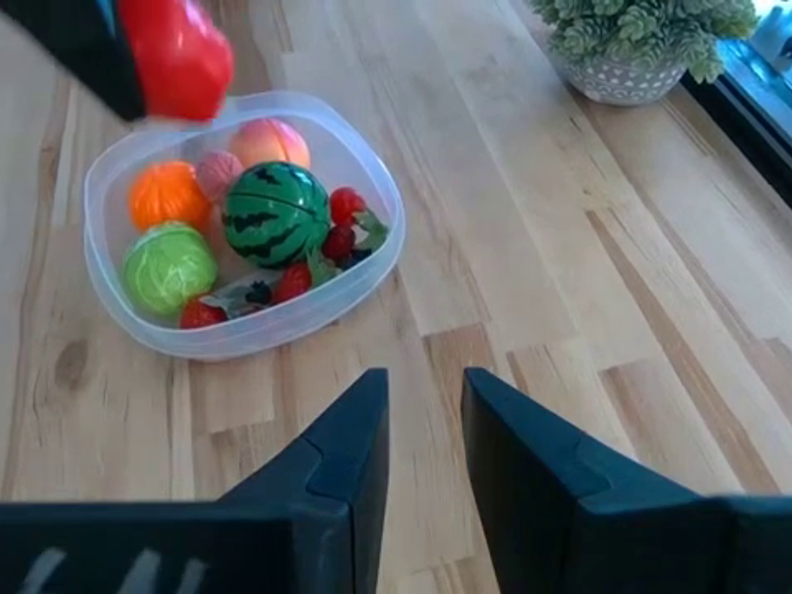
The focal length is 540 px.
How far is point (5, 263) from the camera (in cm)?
34.2
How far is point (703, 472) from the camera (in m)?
0.270
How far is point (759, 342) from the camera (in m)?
0.313
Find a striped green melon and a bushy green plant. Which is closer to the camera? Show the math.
Striped green melon: pixel (278, 220), depth ≈ 28.1 cm
Bushy green plant: pixel (647, 33), depth ≈ 34.4 cm
Comparison: 28.1 < 34.4
Answer: striped green melon
